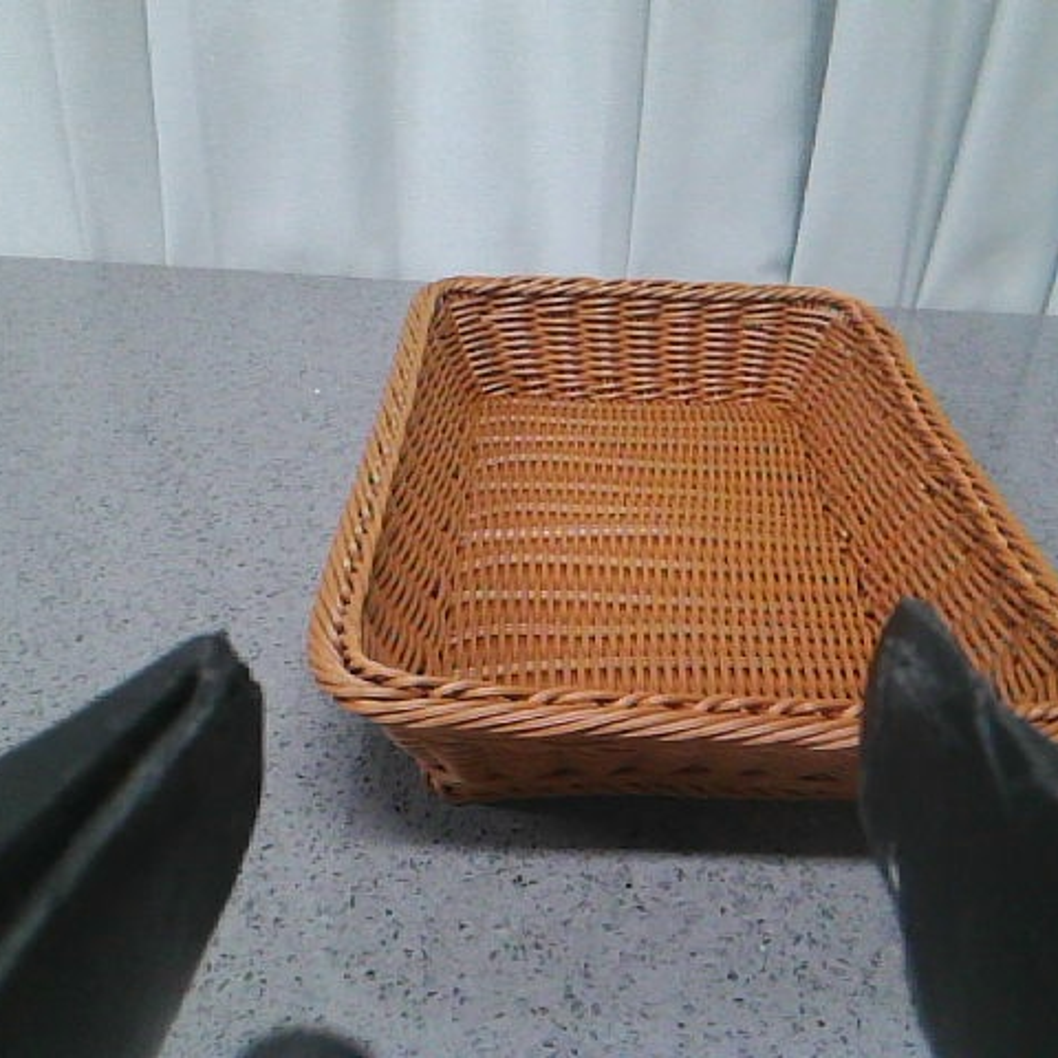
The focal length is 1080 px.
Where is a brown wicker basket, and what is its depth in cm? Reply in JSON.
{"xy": [644, 512], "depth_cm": 49.3}
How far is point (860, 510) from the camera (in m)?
0.477
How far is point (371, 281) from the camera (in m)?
0.757
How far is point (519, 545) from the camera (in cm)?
46.3
